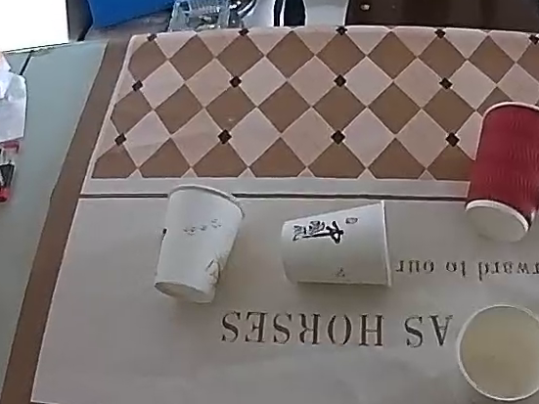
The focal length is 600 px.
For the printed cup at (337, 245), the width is 0.061 m.
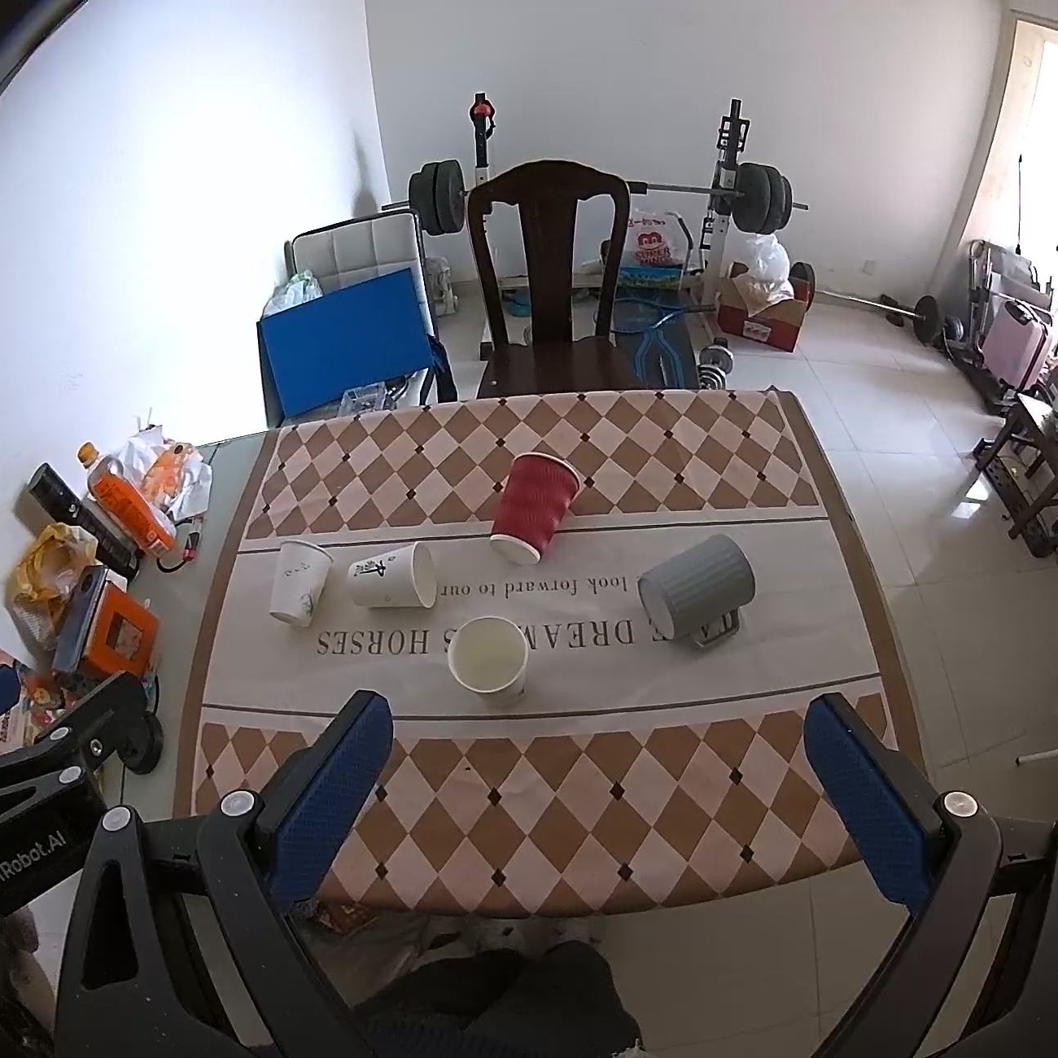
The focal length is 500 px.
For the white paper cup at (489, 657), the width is 0.078 m.
